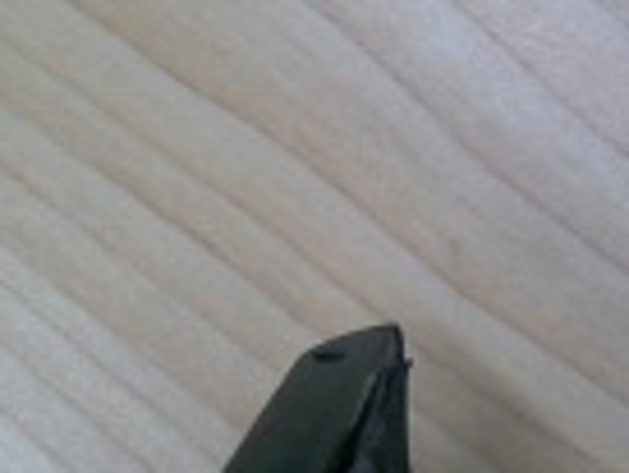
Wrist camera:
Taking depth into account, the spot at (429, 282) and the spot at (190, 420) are 31 mm apart.
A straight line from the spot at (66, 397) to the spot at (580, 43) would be 74 mm long.
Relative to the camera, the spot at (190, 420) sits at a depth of 118 mm.
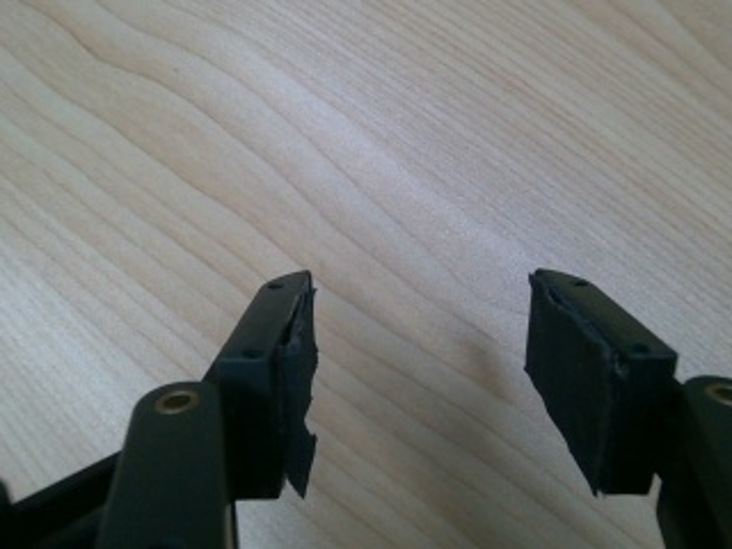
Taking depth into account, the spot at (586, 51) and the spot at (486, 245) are 70 mm apart.
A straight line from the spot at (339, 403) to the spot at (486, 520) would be 43 mm long.
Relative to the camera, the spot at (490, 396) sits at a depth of 119 mm.
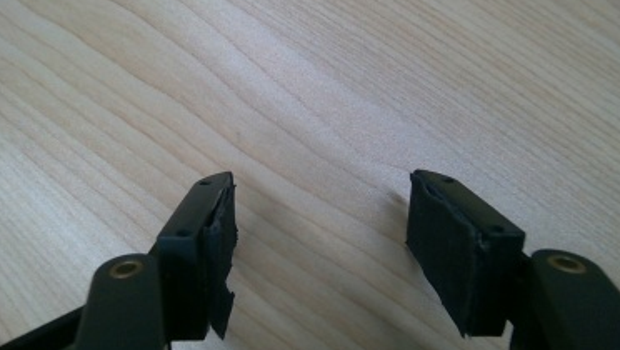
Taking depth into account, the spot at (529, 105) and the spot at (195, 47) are 115 mm apart.
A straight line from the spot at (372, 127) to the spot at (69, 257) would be 103 mm long.
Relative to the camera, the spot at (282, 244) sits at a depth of 109 mm.
